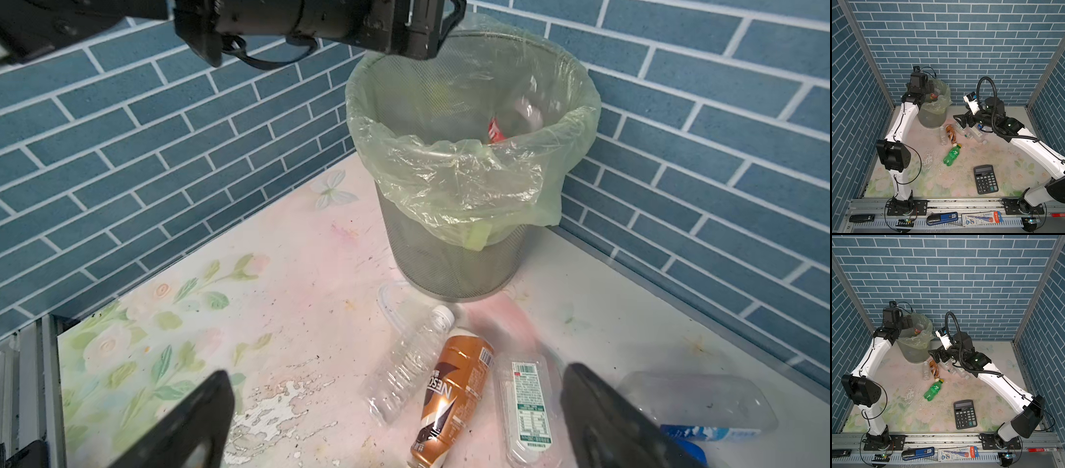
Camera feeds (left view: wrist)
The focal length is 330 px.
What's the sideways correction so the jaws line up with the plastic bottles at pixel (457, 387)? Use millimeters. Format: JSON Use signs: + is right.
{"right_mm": 75}
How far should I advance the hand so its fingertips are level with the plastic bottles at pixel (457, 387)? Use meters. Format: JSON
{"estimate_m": 0.180}
